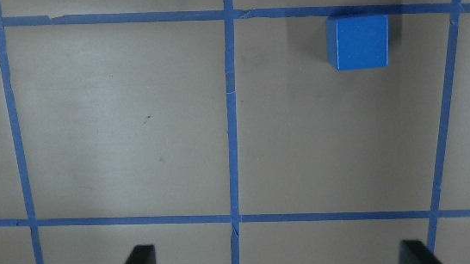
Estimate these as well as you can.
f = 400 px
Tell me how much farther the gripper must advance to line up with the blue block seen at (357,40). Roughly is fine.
9 in
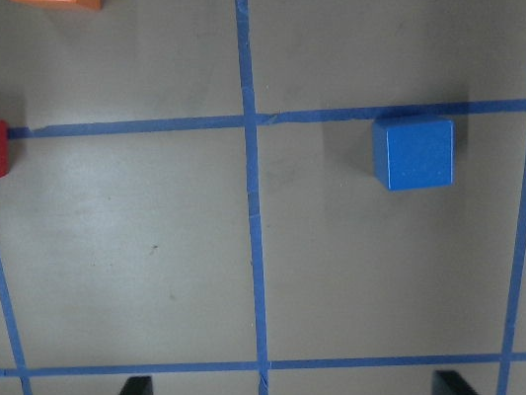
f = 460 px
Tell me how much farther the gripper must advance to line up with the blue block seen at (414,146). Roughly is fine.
8 in
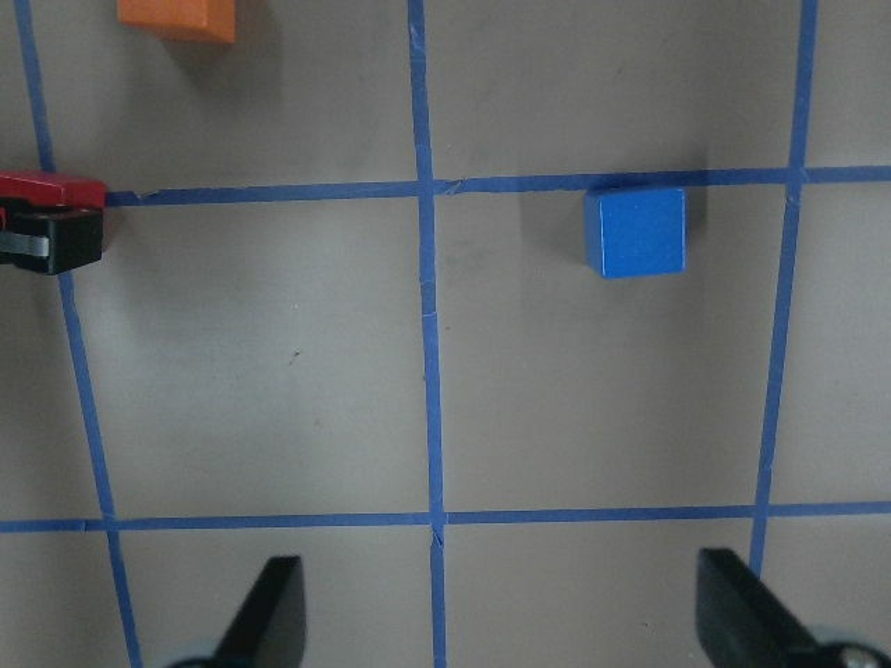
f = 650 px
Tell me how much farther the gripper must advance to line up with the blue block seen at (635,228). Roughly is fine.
9 in
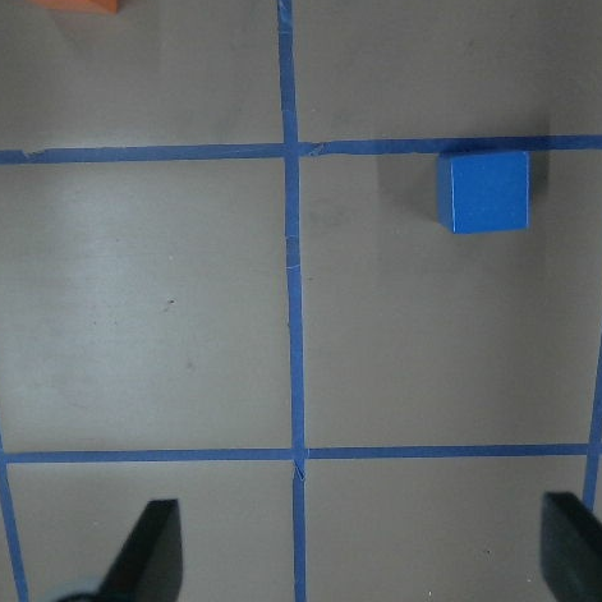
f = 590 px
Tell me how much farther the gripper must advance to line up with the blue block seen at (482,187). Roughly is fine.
9 in
